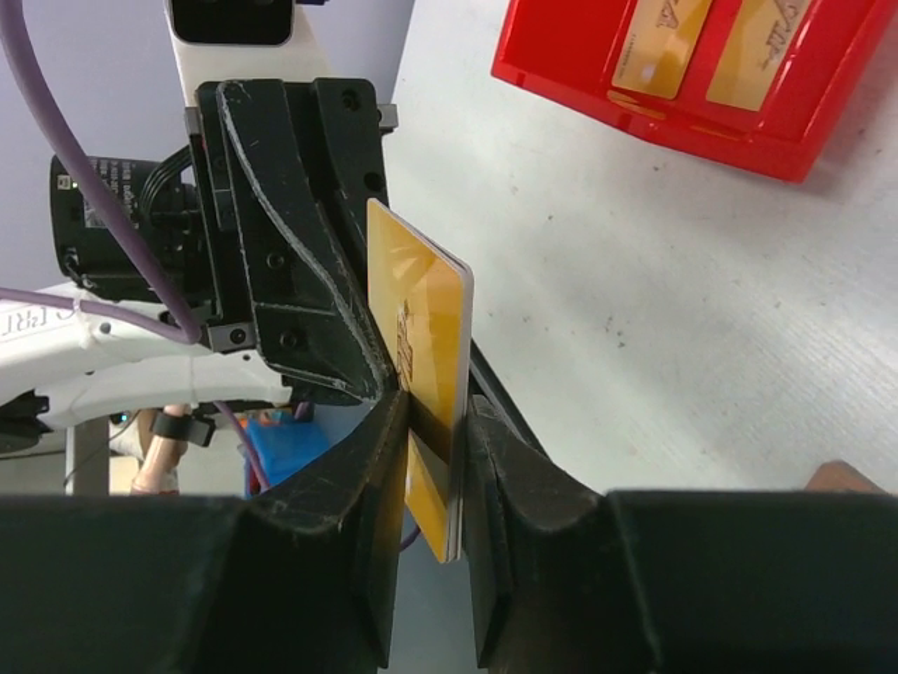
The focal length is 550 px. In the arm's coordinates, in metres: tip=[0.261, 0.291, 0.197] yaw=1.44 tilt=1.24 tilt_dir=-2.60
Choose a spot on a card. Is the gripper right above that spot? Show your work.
Card: at (418, 284)
Where the gripper would land: (825, 371)
Offset right in the image: about 0.020 m (measured in the arm's xy plane; from this camera angle, the point appears left of the landing spot)
Offset up in the image: about 0.031 m
Image right, in the arm's axes = (cos(yaw), sin(yaw)) = (cos(1.44), sin(1.44)) = (0.130, 0.991)
Image up, in the arm's axes = (-sin(yaw), cos(yaw)) = (-0.991, 0.130)
Move = offset right * image right + offset up * image up = 0.020 * (0.130, 0.991) + 0.031 * (-0.991, 0.130) = (-0.028, 0.024) m
New position = tip + move = (0.261, 0.291) + (-0.028, 0.024) = (0.233, 0.315) m
Length of the move = sqrt((-0.028)^2 + 0.024^2) = 0.037 m
Lined up (within 0.02 m)? 0.037 >= 0.02, so no
